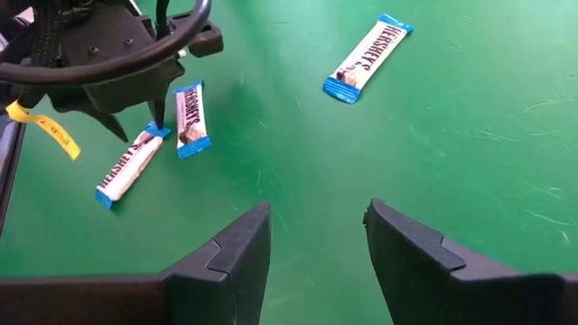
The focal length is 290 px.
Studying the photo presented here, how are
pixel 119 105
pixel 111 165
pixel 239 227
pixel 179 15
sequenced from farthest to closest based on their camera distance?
pixel 111 165
pixel 179 15
pixel 119 105
pixel 239 227

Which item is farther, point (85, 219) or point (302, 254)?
point (85, 219)

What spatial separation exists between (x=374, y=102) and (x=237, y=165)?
0.124 metres

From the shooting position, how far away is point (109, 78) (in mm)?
159

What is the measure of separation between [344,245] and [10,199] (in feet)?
1.260

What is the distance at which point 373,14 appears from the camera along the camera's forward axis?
0.923 ft

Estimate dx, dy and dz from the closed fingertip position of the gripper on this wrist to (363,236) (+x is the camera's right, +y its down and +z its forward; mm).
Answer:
(34, 30, 80)

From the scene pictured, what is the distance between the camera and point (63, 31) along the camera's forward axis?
179 millimetres

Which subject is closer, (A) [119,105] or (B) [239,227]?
(B) [239,227]

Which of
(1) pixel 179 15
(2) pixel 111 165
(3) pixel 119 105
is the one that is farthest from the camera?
(2) pixel 111 165

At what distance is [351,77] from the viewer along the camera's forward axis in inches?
9.62

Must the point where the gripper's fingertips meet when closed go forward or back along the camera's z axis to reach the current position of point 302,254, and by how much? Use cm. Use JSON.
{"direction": "forward", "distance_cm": 8.8}

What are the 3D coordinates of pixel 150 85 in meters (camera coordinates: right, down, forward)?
(-0.093, -0.049, 0.187)

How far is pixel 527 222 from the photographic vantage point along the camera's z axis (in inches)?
6.47

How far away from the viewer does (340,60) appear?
0.267 m

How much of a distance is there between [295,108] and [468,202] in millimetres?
150

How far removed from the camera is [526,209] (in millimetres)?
167

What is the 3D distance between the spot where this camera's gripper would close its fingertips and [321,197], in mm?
103

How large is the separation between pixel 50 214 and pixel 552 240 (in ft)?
1.361

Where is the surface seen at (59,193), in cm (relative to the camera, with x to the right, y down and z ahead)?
(-25.0, 3.3, 30.8)

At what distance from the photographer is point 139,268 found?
0.763 feet

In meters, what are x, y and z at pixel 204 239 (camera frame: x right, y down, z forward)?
(-0.070, 0.060, 0.226)

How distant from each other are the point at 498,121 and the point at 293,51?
18.8 centimetres

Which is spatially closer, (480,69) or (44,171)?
(480,69)

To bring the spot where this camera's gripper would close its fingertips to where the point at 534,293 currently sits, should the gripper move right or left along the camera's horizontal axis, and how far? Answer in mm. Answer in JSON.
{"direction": "right", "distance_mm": 22}

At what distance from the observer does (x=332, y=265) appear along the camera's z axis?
0.187 meters

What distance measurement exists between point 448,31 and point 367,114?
10.2 centimetres
